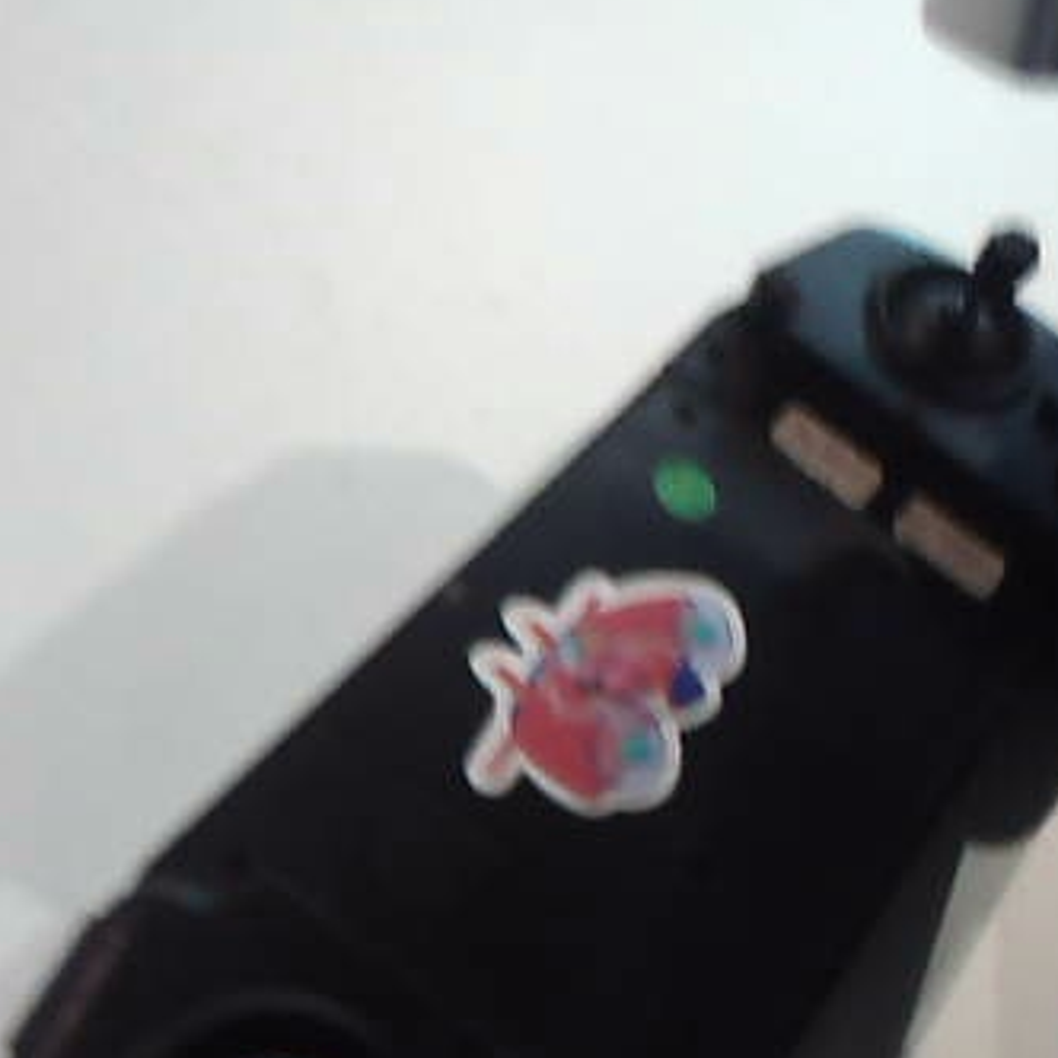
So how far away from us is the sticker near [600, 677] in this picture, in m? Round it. 0.20 m
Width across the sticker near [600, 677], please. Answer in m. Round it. 0.03 m
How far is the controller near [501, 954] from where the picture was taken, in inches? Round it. 7 in
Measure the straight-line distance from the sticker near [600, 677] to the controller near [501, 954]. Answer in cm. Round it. 4 cm
